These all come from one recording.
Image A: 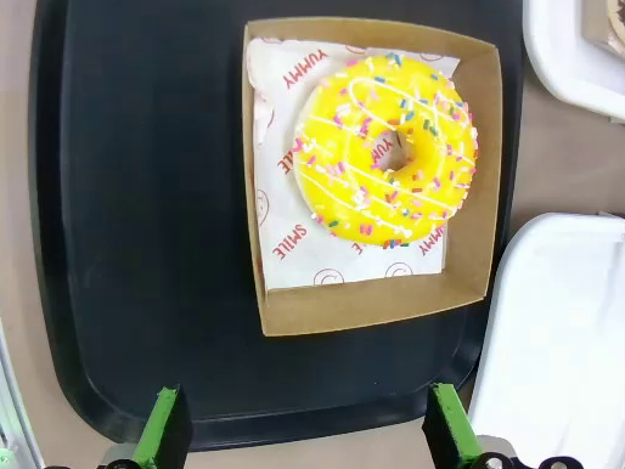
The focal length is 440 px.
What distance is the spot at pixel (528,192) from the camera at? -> approximately 27.3 centimeters
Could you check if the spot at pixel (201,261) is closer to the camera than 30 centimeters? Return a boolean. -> true
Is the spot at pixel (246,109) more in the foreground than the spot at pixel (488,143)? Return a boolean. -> true
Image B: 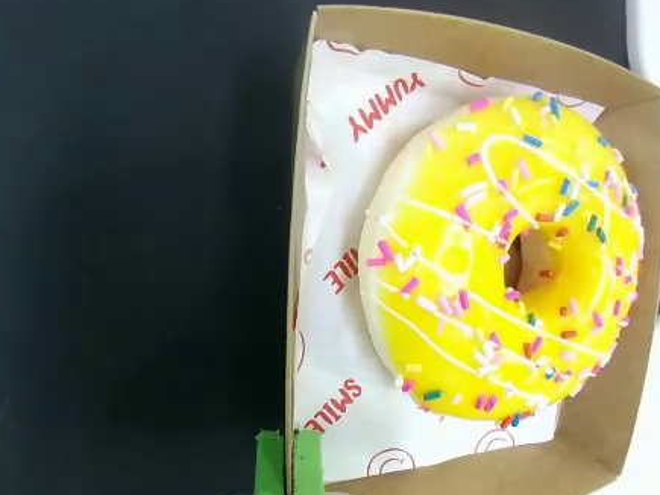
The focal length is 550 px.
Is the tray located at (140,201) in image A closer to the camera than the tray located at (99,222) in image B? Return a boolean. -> false
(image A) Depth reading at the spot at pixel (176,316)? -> approximately 22.7 centimeters
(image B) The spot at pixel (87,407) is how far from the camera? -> approximately 17.1 centimeters
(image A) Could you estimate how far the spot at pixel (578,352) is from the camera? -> approximately 32.7 centimeters
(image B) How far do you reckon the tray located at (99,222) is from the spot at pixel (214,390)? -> approximately 7.0 centimeters
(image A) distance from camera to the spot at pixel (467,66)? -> approximately 21.8 centimeters
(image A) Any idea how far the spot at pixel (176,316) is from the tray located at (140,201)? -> approximately 6.5 centimeters
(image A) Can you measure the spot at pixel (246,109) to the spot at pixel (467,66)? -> approximately 12.2 centimeters
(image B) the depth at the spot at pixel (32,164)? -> approximately 15.6 centimeters
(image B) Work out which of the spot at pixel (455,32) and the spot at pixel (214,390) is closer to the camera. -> the spot at pixel (455,32)
